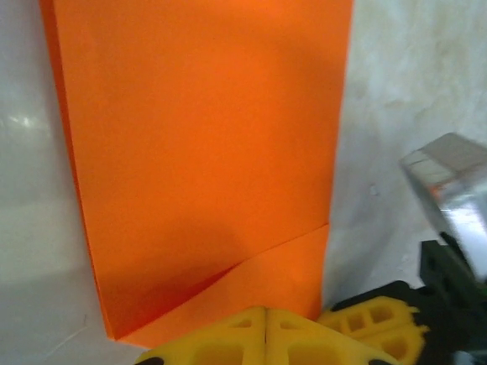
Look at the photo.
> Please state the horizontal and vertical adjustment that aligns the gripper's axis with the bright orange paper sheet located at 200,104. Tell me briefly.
Move 1 in left and 2 in up.
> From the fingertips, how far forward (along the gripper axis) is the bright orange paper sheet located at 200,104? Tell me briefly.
The bright orange paper sheet located at 200,104: 1 in.
